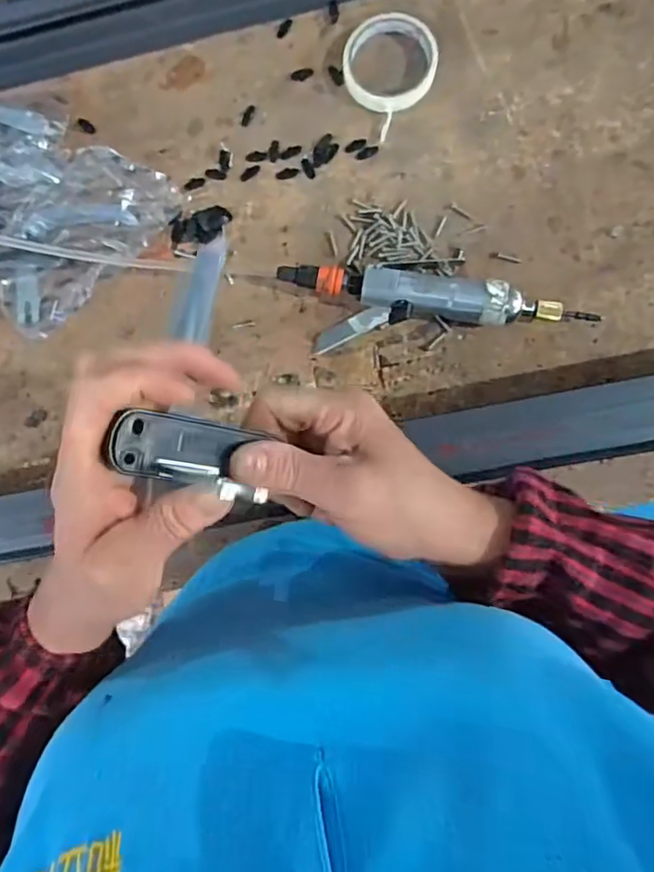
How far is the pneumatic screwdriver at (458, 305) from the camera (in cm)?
54.5
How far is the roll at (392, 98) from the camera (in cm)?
57.2
